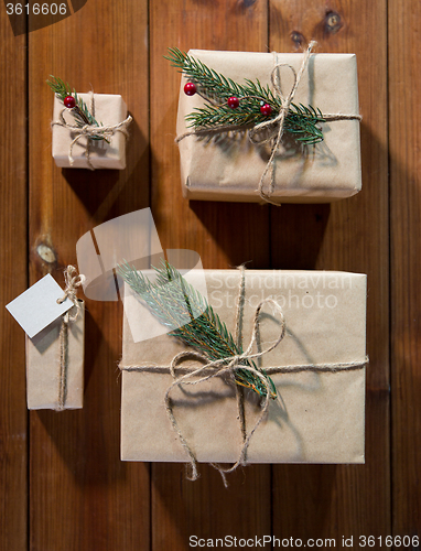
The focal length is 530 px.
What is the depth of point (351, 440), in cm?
48.4
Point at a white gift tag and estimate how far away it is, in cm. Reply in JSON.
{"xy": [39, 305], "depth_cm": 52.8}
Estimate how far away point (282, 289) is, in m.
0.489
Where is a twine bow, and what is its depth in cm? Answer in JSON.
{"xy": [272, 122], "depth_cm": 48.1}
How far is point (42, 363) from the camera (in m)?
0.522
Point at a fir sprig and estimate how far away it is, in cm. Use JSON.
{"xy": [247, 103], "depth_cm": 47.9}
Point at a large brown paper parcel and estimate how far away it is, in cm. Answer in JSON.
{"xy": [302, 396], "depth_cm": 48.4}
